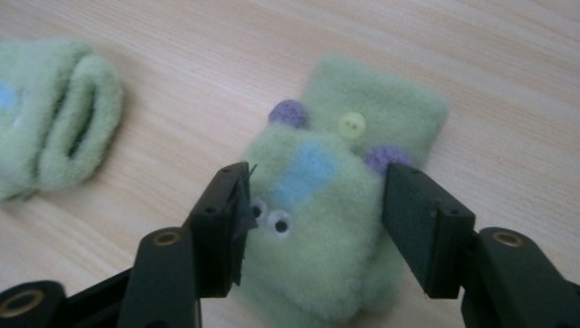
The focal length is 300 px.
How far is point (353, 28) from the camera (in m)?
0.15
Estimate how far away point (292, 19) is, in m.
0.15
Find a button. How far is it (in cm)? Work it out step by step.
Pixel: (350, 122)
Edge pixels: (338, 125), (365, 125)
Apparent size = 365 - 338 = 27 px
Real size ≈ 1.1 cm
Depth = focal length × real size / apparent size = 300 × 1.1 / 27 = 12.2 cm
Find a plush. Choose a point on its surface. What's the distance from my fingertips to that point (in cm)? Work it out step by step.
Where the fingertips would meet: pixel (313, 181), depth ≈ 11.2 cm
Plush: pixel (60, 92), depth ≈ 13.1 cm
Ahead = object depth - fingertip depth = 13.1 - 11.2 = 1.9 cm
Right of the fingertips ≈ -11.0 cm
Down from the fingertips ≈ -3.8 cm
Straight-line distance = √(ahead² + right² + down²) = √(1.9² + (-11.0)² + (-3.8)²) = 11.8 cm
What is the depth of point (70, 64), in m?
0.13
